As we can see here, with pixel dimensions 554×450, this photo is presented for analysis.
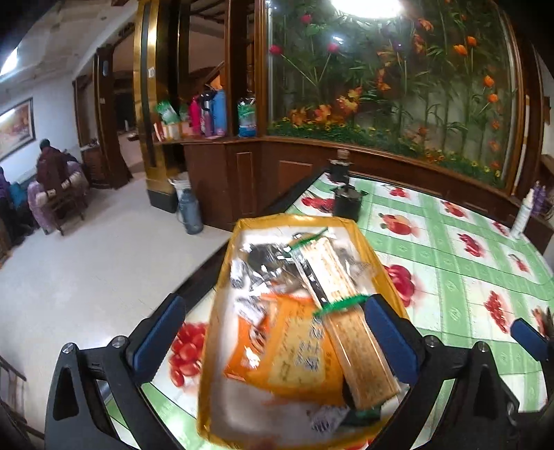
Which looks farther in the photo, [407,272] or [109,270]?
[109,270]

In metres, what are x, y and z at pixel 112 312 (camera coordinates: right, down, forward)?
(-1.048, 0.511, 0.999)

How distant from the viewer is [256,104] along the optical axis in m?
1.234

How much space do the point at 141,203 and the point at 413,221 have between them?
2715 mm

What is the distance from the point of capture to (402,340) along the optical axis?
0.066 m

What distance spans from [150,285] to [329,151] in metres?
1.449

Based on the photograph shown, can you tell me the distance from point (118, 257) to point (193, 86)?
5.601ft

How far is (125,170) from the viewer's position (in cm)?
282.2

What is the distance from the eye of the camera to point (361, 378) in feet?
0.406

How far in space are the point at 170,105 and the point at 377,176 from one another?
183.0 cm

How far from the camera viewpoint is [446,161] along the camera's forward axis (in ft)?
3.107

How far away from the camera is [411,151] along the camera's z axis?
3.417ft

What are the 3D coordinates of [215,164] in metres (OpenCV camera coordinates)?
(-0.425, -0.482, 1.423)

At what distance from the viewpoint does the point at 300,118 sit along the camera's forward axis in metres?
1.239

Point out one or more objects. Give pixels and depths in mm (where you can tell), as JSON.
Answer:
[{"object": "yellow-rimmed clear bag", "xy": [331, 271]}, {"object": "orange packet", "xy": [294, 349], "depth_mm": 152}]

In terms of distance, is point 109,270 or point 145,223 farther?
point 145,223

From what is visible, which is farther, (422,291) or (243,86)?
(243,86)

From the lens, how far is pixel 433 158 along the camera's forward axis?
98.2cm
